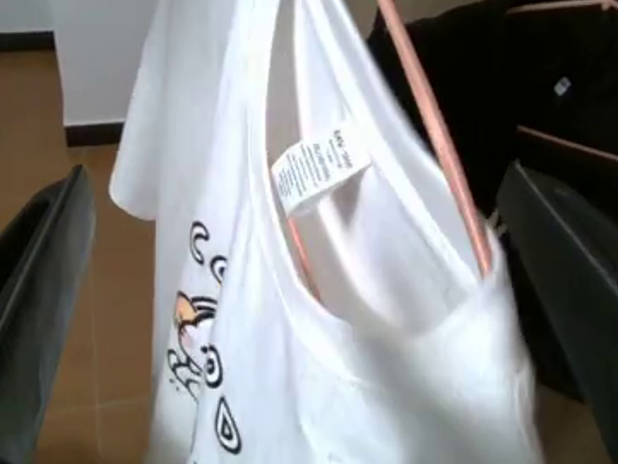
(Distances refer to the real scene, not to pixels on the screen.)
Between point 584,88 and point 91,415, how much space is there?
114.5 centimetres

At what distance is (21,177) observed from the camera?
170.0 cm

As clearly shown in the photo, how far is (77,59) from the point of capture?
1.71 m

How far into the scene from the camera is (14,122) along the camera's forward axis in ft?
6.25

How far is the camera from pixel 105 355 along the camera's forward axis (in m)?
1.33

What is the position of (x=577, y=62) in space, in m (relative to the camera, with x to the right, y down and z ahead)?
(0.260, -0.166, 0.561)

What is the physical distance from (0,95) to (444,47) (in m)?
2.01

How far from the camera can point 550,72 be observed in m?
0.58

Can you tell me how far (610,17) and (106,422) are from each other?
118.6 centimetres

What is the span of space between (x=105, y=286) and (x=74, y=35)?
824 mm

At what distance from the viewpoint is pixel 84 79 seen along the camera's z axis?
176.7cm

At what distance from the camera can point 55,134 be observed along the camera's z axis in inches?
74.94

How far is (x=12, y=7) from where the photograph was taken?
2106mm

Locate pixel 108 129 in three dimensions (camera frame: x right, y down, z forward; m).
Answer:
(-0.717, -0.369, 1.892)

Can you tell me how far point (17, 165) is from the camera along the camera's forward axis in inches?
68.42

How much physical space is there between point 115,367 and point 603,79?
117.6 cm

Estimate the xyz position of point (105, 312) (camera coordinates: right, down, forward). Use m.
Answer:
(-0.539, 0.214, 1.412)

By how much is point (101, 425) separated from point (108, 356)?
0.587 feet
